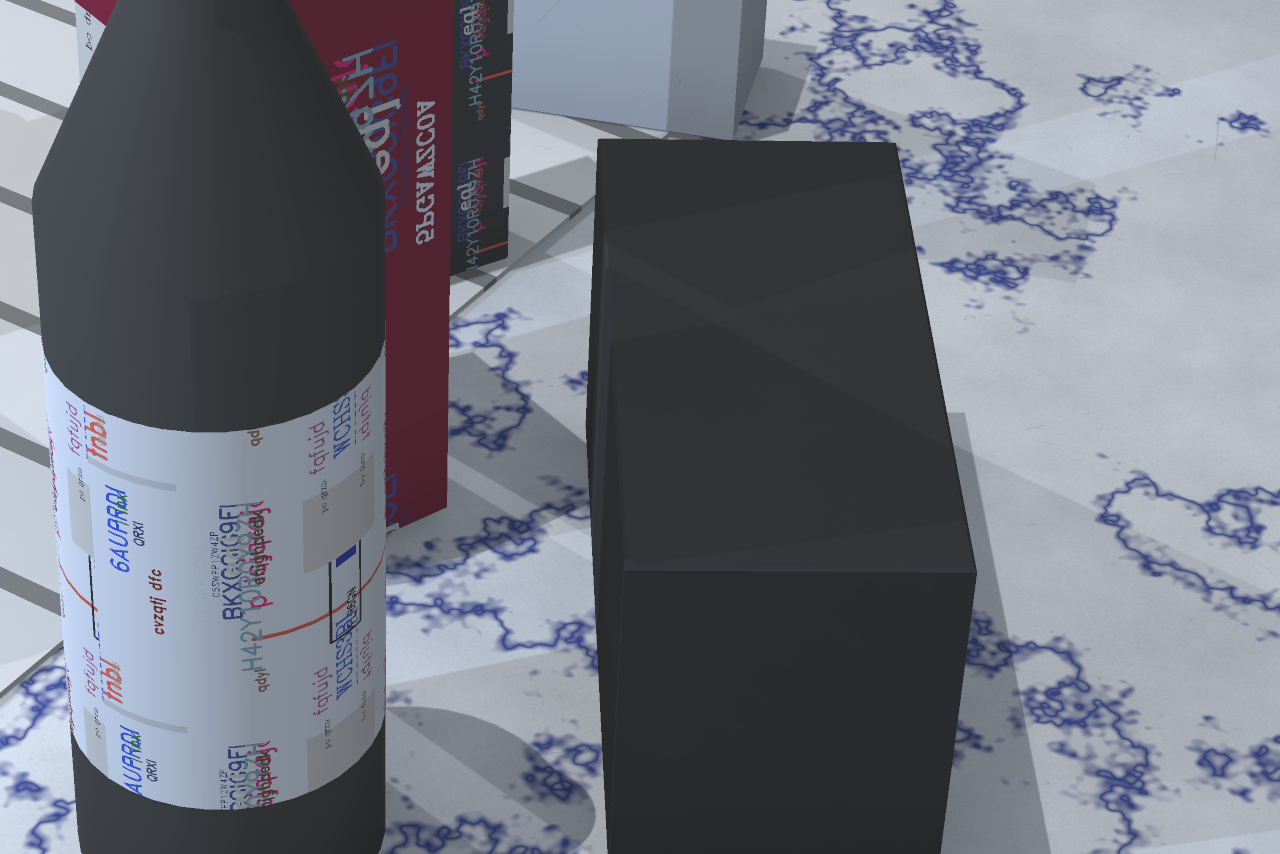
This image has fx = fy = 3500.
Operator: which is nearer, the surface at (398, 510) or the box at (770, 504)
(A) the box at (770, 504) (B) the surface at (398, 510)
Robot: (A)
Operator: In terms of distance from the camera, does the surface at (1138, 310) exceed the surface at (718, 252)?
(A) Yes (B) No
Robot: (A)
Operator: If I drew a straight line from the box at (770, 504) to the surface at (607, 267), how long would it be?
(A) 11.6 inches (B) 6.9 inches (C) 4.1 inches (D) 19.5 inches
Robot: (C)
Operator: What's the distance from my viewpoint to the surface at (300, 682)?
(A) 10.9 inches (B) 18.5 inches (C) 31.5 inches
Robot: (C)
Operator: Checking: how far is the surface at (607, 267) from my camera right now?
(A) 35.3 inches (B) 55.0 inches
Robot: (A)
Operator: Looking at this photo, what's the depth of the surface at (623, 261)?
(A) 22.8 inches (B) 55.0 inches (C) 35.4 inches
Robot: (C)
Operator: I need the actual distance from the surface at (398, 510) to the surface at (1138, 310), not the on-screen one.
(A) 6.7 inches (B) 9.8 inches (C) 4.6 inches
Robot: (B)
